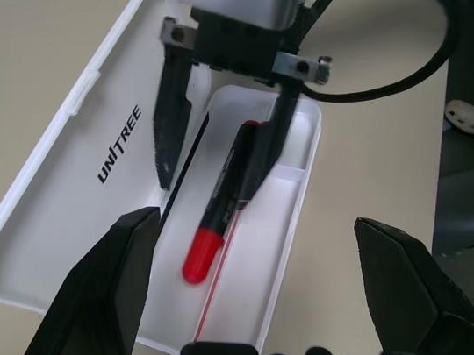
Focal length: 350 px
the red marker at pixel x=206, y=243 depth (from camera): 0.21 m
